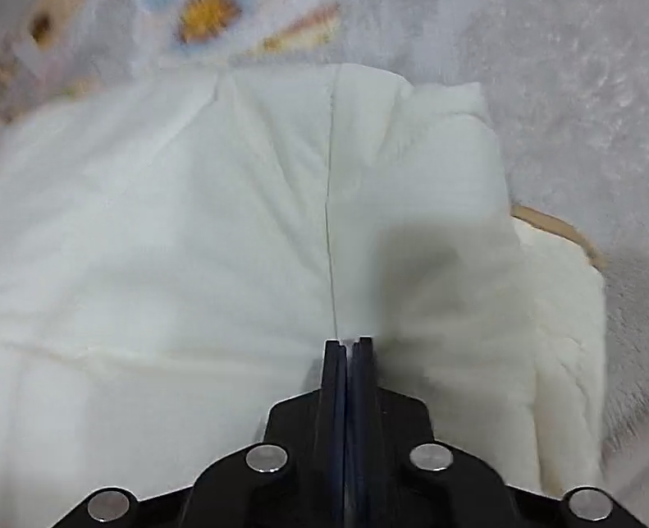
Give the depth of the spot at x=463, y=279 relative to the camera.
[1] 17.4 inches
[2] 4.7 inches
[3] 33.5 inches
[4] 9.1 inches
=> 2
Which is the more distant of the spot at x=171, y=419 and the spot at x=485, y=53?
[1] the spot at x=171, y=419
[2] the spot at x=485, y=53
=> 2
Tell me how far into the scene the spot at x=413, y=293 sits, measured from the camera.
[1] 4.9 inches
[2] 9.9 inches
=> 1
